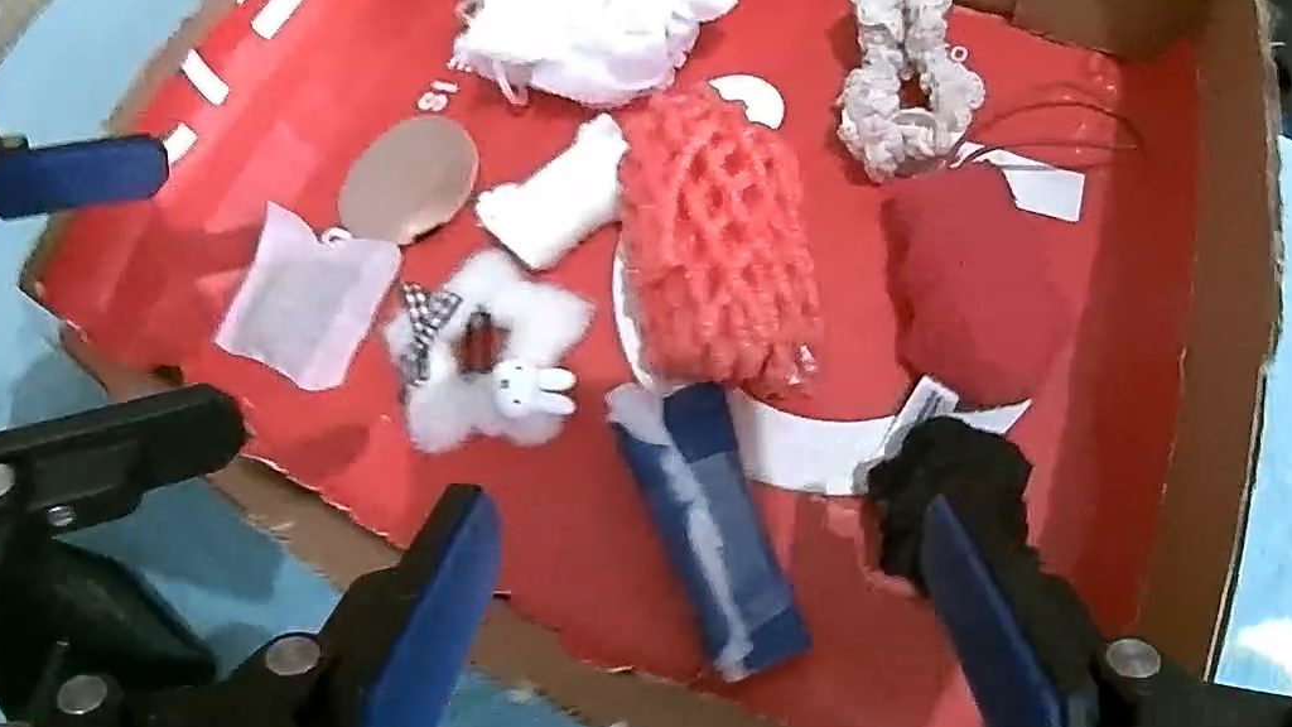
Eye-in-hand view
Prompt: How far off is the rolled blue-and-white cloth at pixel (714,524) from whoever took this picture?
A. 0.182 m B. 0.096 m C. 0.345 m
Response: A

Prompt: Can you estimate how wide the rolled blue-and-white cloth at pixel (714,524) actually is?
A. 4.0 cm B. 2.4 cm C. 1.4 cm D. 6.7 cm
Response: B

